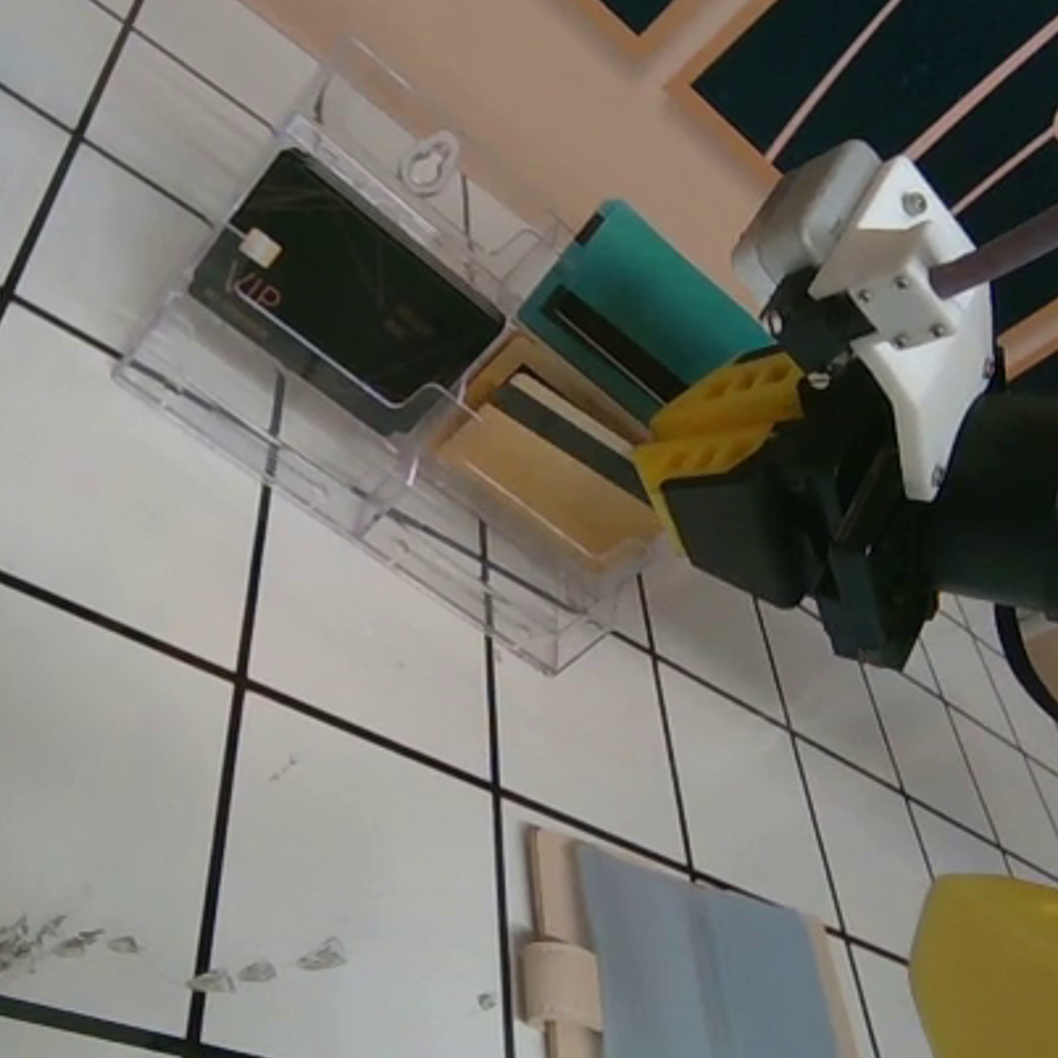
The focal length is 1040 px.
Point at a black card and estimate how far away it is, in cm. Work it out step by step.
Position in the image: (380, 325)
Opposite edges: (238, 217), (457, 381)
Span in pixels = √((457 - 238)² + (381 - 217)²) = 274 px
Real span ≈ 9.0 cm
Depth = focal length × real span / span in pixels = 1040 × 9.0 / 274 = 34.2 cm
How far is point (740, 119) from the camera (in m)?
0.609
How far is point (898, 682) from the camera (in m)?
0.621
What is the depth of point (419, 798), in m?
0.320
